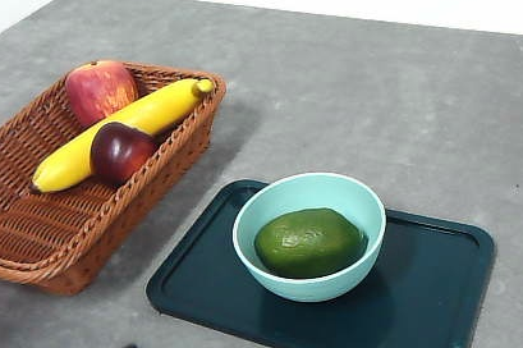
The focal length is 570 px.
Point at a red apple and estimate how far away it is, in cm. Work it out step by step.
Location: (101, 87)
Edges: (69, 103), (130, 73)
Size in the image = sqrt((130 - 69)^2 + (103 - 73)^2) = 68 px
Actual size ≈ 7.0 cm
Distance from the camera = focal length * actual size / size in the image = 570 * 7.0 / 68 = 58.7 cm
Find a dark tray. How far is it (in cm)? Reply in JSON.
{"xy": [400, 330], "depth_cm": 44.1}
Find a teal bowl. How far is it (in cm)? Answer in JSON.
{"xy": [315, 189], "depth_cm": 49.5}
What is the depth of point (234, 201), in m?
0.562
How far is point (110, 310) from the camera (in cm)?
48.4
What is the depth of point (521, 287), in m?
0.463
